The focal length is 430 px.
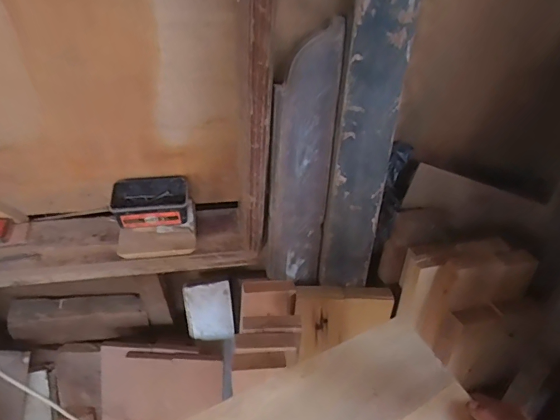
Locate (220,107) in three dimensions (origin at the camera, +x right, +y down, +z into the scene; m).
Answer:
(-0.104, -0.180, 0.749)

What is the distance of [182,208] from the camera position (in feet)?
2.597

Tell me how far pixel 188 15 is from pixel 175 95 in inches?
5.34

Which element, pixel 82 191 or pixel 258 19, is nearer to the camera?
pixel 258 19

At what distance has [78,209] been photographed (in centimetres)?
88.1

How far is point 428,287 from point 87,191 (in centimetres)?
69.4

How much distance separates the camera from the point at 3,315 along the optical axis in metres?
0.997

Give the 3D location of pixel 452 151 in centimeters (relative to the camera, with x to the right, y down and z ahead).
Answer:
(40.9, -13.8, 100.9)

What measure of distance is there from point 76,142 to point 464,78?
2.326 feet

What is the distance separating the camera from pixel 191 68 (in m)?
0.696

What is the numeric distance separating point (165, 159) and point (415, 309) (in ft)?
1.863

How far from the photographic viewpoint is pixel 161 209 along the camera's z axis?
0.785 m

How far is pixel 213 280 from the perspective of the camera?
105.9 centimetres

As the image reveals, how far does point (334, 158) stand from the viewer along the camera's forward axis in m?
0.721

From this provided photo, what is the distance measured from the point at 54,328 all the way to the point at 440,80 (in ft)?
3.339

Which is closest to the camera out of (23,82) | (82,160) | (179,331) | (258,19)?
(258,19)

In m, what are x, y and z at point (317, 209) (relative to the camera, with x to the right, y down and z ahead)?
(0.069, -0.001, 0.791)

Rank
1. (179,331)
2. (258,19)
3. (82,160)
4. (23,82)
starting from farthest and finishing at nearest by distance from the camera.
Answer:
(179,331), (82,160), (23,82), (258,19)

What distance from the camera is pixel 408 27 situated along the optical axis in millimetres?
596

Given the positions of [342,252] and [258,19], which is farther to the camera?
[342,252]

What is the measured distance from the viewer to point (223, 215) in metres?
0.922

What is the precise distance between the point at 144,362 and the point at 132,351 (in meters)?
0.045

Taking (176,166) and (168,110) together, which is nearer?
(168,110)
